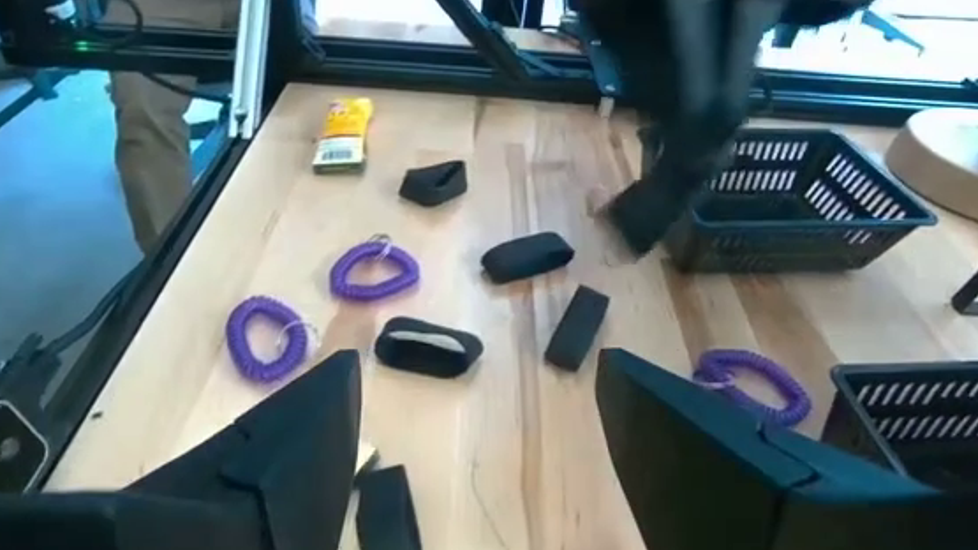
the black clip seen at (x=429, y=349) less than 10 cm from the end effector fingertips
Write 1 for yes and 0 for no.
0
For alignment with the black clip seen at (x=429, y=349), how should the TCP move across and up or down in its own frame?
left: 1.4 cm, then down: 9.2 cm
